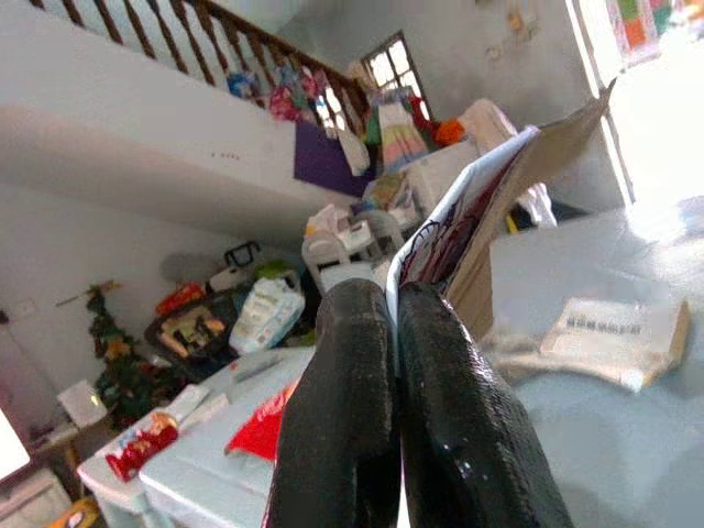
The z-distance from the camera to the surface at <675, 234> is 57.4 centimeters.
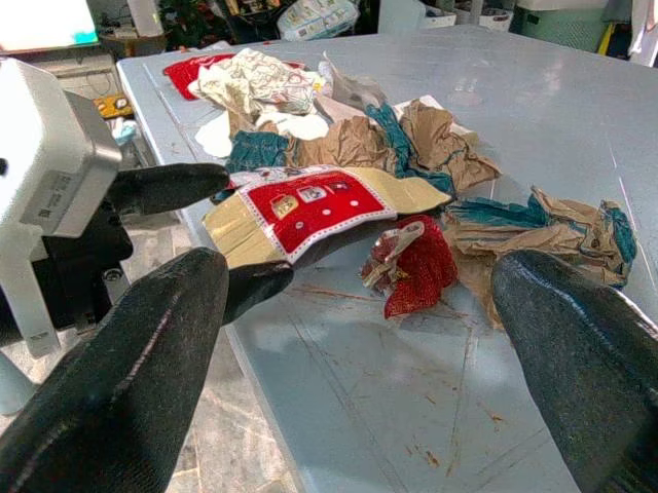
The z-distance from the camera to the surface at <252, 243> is 25.7 centimeters.
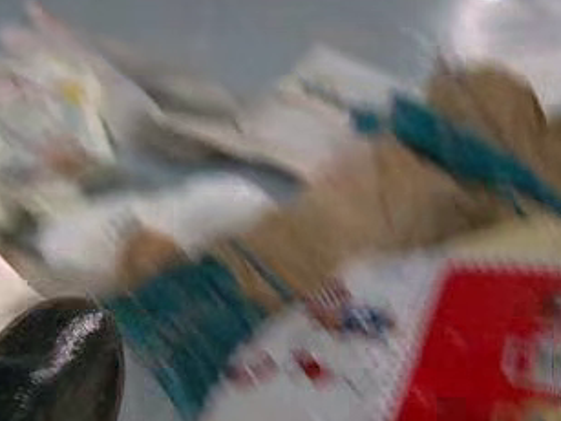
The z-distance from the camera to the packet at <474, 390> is 17.7 centimeters.
